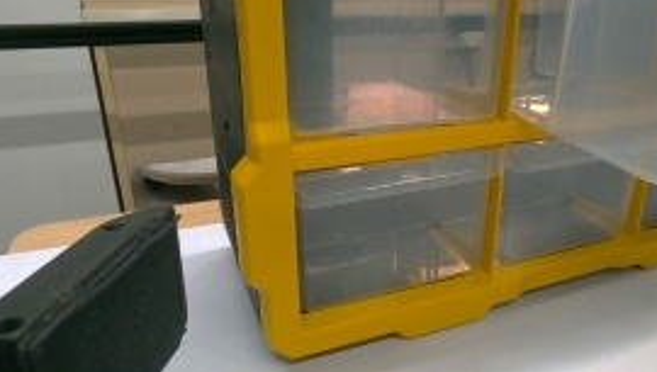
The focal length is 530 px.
The distance from the camera to the spot at column 629, row 176 is 330 mm.
The organizer at column 397, row 142 appears at a camera distance of 254 mm.
Of the spot at column 290, row 314 and the spot at column 6, row 127, the one nearer the lens is the spot at column 290, row 314.
How much farther the spot at column 229, row 305 is than the spot at column 402, row 120 from the camera: 76 mm.
The actual distance between the spot at column 414, row 159 and the spot at column 259, row 353 is close to 134 mm.
